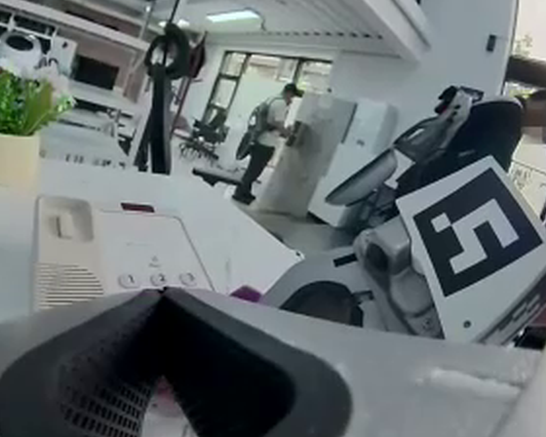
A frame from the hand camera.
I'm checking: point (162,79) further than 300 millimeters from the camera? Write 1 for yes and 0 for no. 1
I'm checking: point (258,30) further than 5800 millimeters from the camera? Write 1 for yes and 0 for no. 0
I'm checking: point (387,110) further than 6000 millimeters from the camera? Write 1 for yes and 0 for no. 0
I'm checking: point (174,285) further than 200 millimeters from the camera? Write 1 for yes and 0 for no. 1
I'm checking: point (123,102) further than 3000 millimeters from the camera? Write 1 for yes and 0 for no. 0
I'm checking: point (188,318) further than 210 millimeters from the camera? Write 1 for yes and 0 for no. 0
